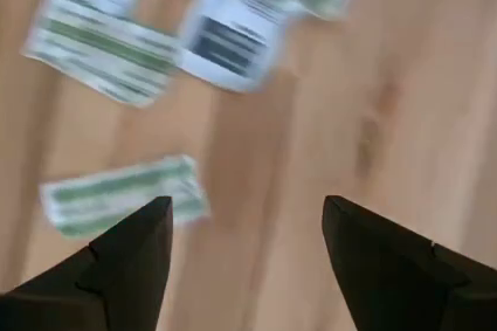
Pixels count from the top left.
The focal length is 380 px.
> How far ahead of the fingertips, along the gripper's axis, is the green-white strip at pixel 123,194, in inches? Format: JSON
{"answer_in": 3.4}
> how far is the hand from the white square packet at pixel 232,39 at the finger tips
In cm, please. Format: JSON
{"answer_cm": 11.4}
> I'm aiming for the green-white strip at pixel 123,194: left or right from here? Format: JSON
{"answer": "left"}
